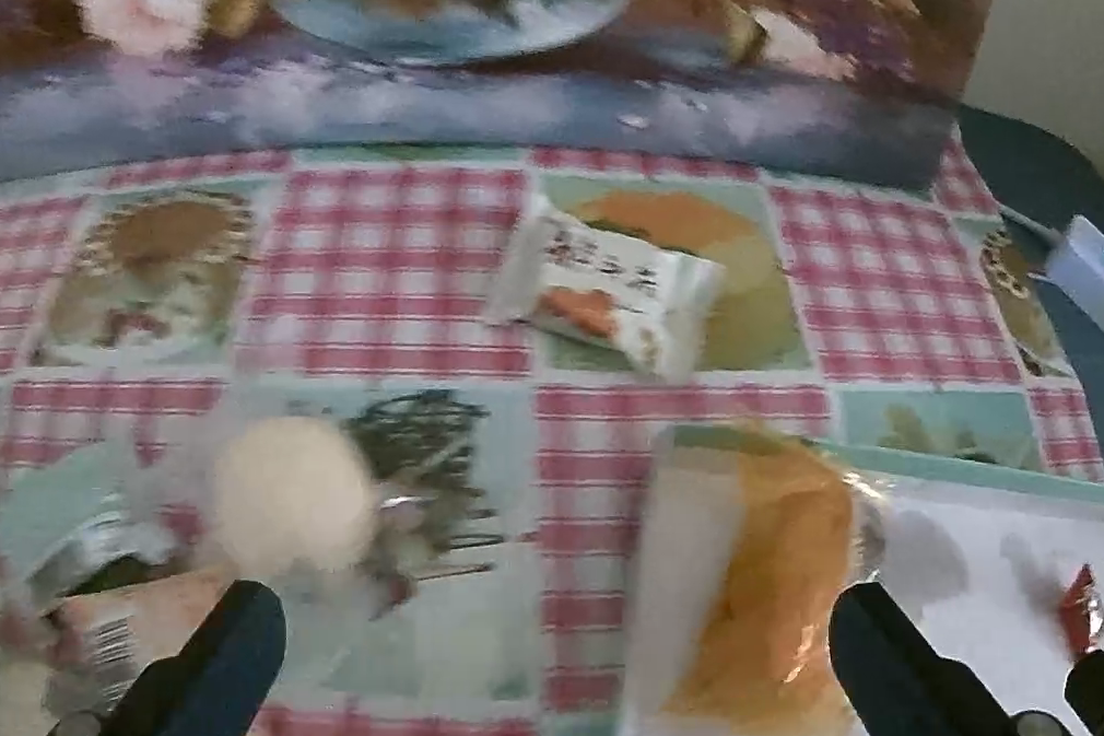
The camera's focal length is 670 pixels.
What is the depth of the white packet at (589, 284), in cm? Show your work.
Real size ≈ 8.6 cm
Opposite edges: (507, 255), (704, 325)
Size in pixels = √((704 - 507)² + (325 - 255)²) = 209 px
Depth = focal length · real size / size in pixels = 670 · 8.6 / 209 = 27.6 cm
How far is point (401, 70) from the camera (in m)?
0.29
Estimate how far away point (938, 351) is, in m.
0.28
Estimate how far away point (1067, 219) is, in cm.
35.6
